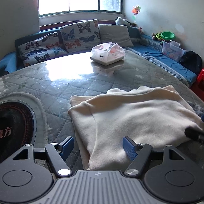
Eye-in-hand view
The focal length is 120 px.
[INFO] the cream sweater near (129, 116) distance from viewpoint: 19 cm
[INFO] the spot at pixel (165, 80)-to-spot at pixel (110, 10) depth gap: 191 cm
[INFO] the spot at pixel (55, 47) distance to camera: 142 cm
[INFO] camera proximity the round black burner near (2, 133) vs the spot at pixel (88, 138): the spot at pixel (88, 138)
[INFO] depth of the spot at pixel (79, 29): 148 cm
[INFO] the spot at pixel (102, 85) z distance from camera: 31 cm
[INFO] measured depth of the spot at pixel (184, 101): 25 cm
